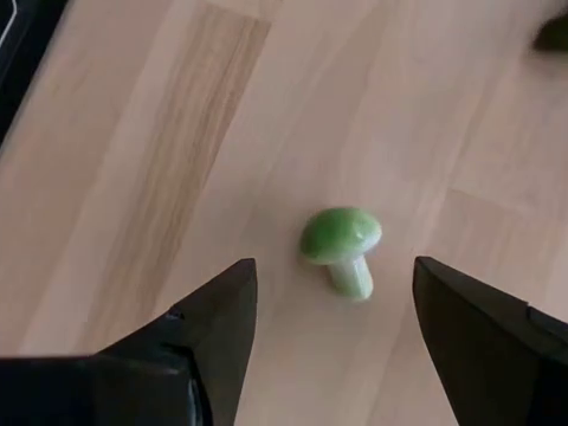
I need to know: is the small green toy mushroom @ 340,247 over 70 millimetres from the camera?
yep

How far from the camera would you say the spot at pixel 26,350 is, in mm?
159 millimetres

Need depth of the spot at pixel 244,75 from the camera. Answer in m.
0.165 metres

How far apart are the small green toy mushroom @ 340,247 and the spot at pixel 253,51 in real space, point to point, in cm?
9.4 centimetres

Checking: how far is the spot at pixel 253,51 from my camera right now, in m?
0.166 metres

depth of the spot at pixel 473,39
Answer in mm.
159 millimetres

